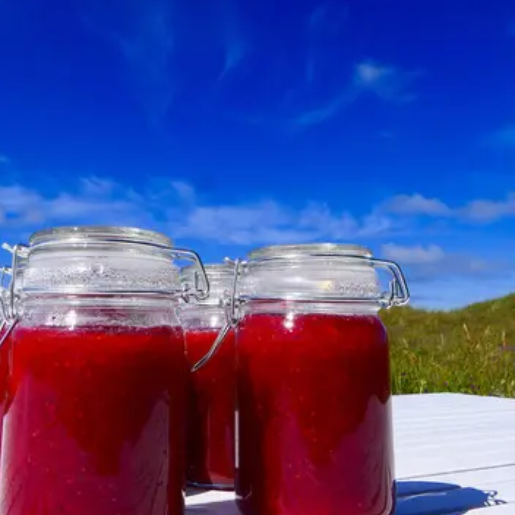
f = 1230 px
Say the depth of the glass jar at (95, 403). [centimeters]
Around 57.2 centimeters
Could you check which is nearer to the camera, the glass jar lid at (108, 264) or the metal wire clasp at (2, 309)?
The glass jar lid
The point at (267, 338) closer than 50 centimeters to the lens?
Nope
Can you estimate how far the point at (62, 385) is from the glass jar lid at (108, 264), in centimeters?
Around 6.4 centimeters
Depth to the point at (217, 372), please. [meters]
Around 0.710 meters
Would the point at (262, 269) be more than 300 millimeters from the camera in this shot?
Yep
